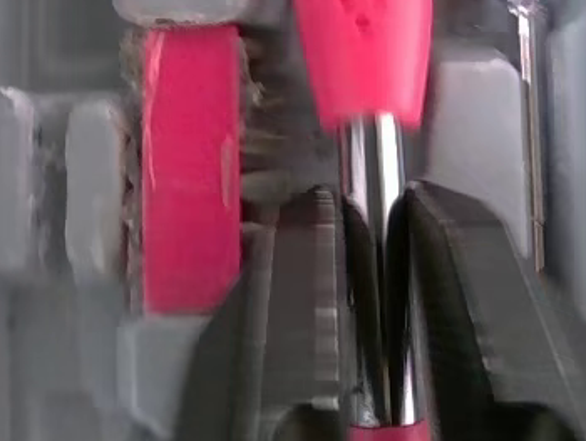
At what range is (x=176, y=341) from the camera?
0.10m

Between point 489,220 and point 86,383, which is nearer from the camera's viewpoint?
point 489,220

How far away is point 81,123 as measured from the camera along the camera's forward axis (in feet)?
0.34

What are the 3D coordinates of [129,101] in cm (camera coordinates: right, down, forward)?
(-2.7, -2.0, 10.9)

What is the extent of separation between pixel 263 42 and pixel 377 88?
0.02 meters

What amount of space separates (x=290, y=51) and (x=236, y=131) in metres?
0.02

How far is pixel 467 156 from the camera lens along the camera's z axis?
104 mm

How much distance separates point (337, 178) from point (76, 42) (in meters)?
0.05

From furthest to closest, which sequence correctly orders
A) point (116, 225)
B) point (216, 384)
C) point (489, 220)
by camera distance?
point (116, 225) > point (489, 220) > point (216, 384)

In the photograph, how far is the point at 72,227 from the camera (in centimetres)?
10.5

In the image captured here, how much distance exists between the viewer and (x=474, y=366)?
61mm

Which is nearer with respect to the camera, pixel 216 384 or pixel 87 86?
pixel 216 384

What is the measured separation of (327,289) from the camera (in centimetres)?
7.1

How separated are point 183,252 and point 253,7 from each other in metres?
0.04

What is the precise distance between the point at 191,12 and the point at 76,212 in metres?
0.04

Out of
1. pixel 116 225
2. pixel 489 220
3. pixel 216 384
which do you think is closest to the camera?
pixel 216 384

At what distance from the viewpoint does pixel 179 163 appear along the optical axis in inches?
3.97

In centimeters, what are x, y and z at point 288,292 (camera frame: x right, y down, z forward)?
(0.0, 0.8, 7.1)

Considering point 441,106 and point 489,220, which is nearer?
point 489,220

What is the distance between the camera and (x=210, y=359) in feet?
0.21

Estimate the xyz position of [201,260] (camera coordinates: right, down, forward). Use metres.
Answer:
(-0.014, 0.006, 0.101)

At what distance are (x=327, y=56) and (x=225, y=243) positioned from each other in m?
0.03

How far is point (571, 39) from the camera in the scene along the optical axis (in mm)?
102
